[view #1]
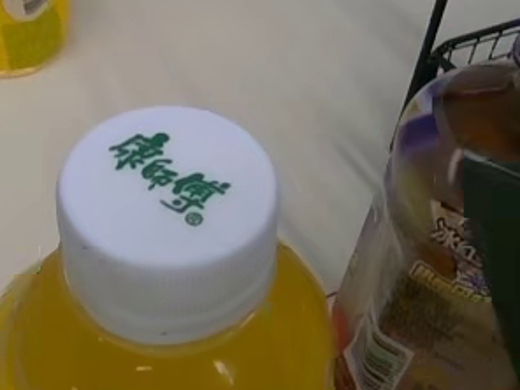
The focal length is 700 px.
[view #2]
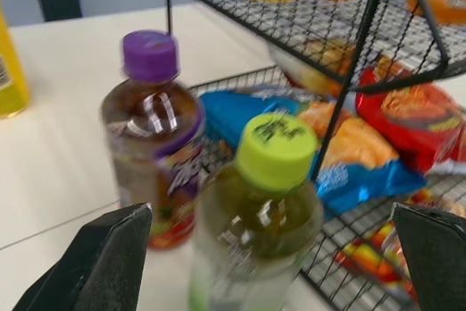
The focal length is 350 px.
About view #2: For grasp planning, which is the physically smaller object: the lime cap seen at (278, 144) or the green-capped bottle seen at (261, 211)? The lime cap
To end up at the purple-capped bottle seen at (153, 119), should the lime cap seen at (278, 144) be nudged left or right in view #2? Left
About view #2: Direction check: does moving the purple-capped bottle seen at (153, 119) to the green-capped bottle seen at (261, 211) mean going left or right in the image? Right
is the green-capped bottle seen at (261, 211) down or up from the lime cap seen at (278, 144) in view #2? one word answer Down
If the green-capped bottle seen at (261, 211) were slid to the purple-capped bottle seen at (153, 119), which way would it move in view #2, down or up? Up
